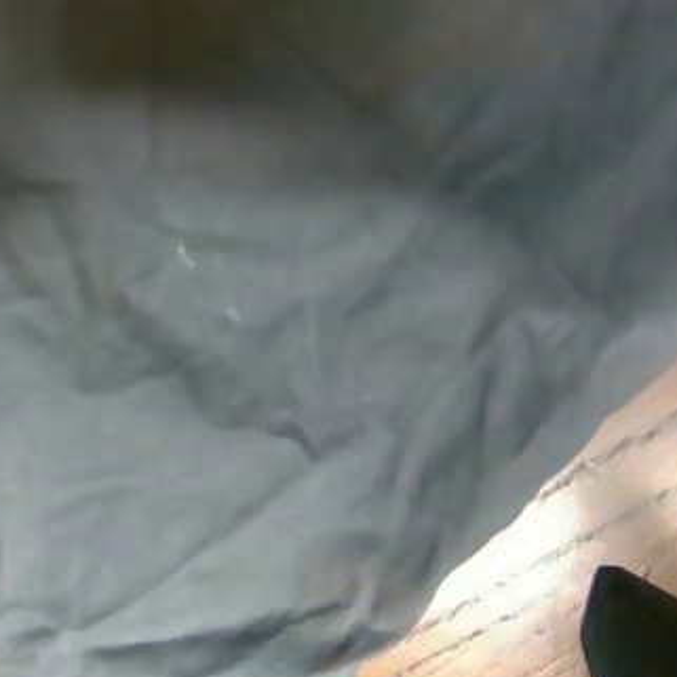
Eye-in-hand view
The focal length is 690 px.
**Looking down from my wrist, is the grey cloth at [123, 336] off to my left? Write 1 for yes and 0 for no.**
1

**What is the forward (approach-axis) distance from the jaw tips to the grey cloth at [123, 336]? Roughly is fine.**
4in.

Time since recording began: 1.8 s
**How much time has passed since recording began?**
1.8 seconds

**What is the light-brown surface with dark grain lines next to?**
It is next to the wrinkled grey cloth.

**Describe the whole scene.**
A wrinkled grey cloth fills most of the view, with a few small pale specks on it. At the lower right is a brightly lit, light-brown surface with dark, wood-like grain lines. A dark, pointed shape pokes in at the lower right edge, and the top of the picture is dim and blurry.

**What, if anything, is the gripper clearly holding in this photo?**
Nothing that can be seen.

